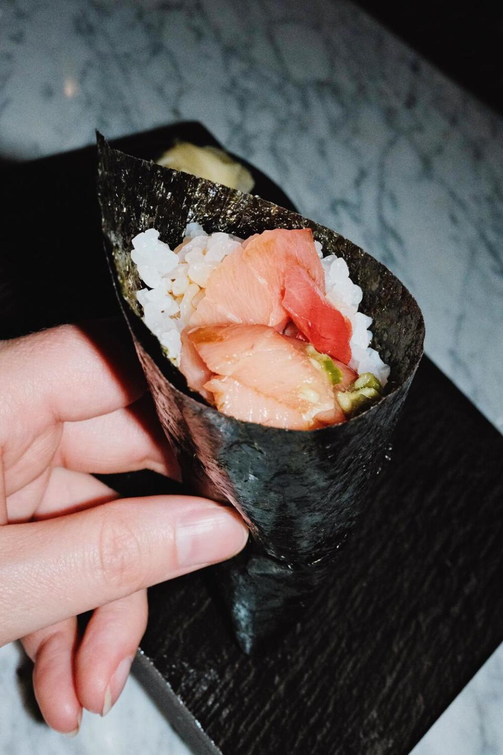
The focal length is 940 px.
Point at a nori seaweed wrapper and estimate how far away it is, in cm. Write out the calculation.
Position in the image: (241, 453)
Endpoints: (185, 174), (321, 585)
Span in the image = √((321 − 185)² + (585 − 174)²) = 433 px
Actual span ≈ 9.7 cm
Depth = focal length × actual span / span in the image = 940 × 9.7 / 433 = 21.1 cm
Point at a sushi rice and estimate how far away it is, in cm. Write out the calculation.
Position in the image: (192, 279)
Endpoints: (133, 261), (371, 323)
Span in the image = √((371 − 133)² + (323 − 261)²) = 246 px
Actual span ≈ 5.4 cm
Depth = focal length × actual span / span in the image = 940 × 5.4 / 246 = 20.6 cm
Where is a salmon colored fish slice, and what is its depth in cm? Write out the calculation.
Position in the image: (267, 368)
Endpoints: (193, 328), (343, 416)
Span in the image = √((343 − 193)² + (416 − 328)²) = 174 px
Actual span ≈ 3.6 cm
Depth = focal length × actual span / span in the image = 940 × 3.6 / 174 = 19.4 cm
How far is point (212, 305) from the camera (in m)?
0.205
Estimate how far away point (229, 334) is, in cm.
19.8
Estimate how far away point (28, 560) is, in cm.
20.9
